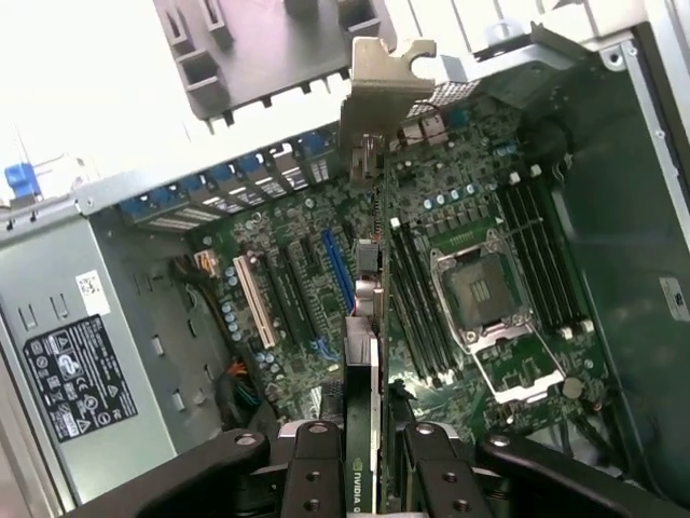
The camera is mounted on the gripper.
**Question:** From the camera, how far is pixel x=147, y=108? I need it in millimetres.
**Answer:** 408 millimetres.

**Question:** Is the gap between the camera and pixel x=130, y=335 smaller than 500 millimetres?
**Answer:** Yes.

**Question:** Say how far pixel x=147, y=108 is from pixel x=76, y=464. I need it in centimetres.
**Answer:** 31.5 centimetres.

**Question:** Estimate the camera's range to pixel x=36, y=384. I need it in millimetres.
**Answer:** 246 millimetres.

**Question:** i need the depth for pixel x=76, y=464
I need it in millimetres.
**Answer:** 248 millimetres.

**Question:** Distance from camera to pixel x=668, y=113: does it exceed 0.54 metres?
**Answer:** No.

